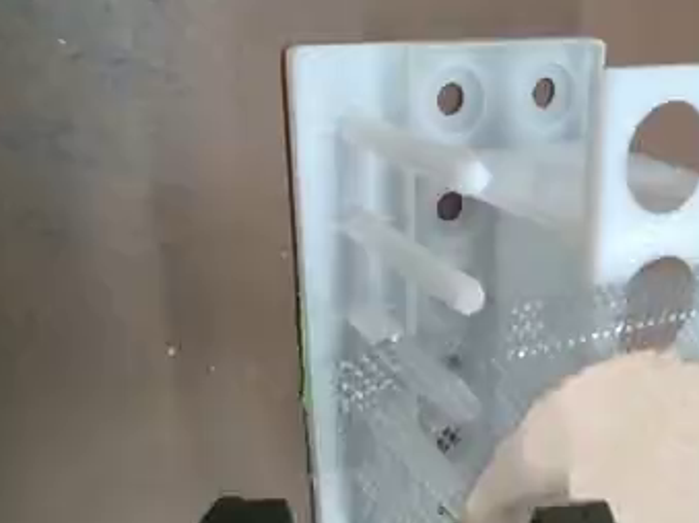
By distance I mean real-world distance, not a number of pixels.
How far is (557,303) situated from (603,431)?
0.031 metres

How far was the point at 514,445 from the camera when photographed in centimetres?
15.9

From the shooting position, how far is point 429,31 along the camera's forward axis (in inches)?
9.15

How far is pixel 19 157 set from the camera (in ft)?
0.674

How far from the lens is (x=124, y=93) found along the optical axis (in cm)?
20.9

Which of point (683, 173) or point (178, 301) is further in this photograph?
point (178, 301)

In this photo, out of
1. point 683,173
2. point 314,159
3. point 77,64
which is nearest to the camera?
point 683,173

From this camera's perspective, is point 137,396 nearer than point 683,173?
No

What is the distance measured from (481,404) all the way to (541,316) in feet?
0.081

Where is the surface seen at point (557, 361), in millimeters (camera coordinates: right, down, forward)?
(43, 21, 162)

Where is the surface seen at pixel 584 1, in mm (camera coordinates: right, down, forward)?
(74, -83, 247)

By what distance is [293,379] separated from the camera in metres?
0.251

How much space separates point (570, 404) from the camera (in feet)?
0.529

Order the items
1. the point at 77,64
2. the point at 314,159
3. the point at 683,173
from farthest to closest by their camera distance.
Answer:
the point at 314,159, the point at 77,64, the point at 683,173

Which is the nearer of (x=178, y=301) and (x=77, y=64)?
(x=77, y=64)

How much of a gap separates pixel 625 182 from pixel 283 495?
0.530 ft

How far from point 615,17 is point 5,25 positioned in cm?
17.6

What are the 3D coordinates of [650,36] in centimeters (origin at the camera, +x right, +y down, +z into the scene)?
(10.1, -7.7, 25.9)

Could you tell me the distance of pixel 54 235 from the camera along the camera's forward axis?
0.214 metres

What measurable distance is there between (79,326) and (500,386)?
0.389 ft

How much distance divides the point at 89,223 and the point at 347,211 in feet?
0.224

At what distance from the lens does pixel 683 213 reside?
16.0 centimetres

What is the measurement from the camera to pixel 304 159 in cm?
22.6
